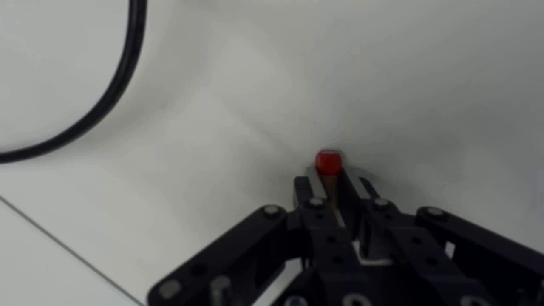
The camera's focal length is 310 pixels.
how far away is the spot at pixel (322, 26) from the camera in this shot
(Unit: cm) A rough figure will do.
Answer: about 16 cm
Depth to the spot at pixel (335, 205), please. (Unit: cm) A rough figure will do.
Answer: about 16 cm
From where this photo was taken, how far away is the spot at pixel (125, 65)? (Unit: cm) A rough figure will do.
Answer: about 13 cm
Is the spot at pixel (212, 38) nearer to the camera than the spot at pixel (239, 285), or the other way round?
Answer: the spot at pixel (239, 285)
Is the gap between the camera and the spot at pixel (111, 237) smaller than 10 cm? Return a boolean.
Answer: false
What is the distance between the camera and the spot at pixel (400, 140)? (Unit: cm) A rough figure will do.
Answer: about 17 cm
